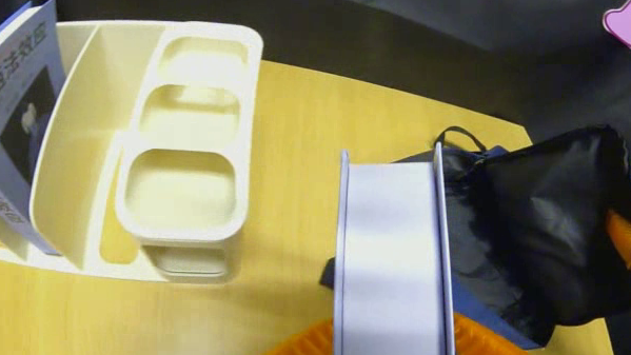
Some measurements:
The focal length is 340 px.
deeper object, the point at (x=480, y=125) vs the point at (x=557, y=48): The point at (x=480, y=125)
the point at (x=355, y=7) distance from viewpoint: 0.46m
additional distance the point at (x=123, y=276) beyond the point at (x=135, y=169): 0.06m
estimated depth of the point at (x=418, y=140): 0.57m
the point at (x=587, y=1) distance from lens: 0.34m
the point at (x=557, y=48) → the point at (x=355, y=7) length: 0.38m
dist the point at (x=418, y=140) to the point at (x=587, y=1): 0.43m
